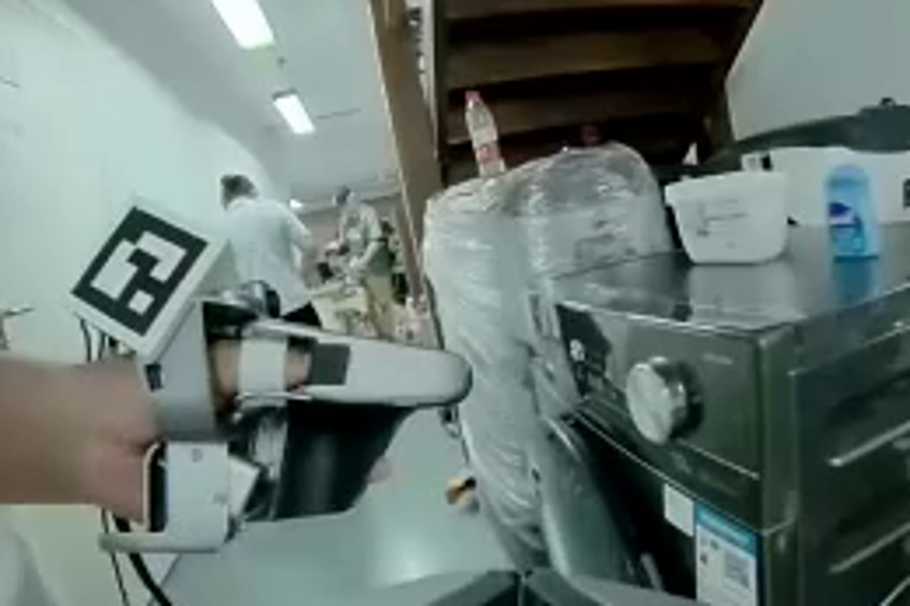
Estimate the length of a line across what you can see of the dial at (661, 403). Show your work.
Actual size ≈ 6.9 cm
Edge pixels: (661, 359), (661, 446)
Size in the image = 446 − 359 = 87 px
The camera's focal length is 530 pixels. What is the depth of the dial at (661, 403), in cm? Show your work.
Depth = focal length × actual size ÷ size in the image = 530 × 6.9 ÷ 87 = 42.0 cm
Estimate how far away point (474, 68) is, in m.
1.765
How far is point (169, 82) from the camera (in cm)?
262.2
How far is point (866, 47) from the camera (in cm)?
145.8
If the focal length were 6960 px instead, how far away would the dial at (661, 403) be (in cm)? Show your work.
Depth = focal length × actual size ÷ size in the image = 6960 × 6.9 ÷ 87 = 552.0 cm
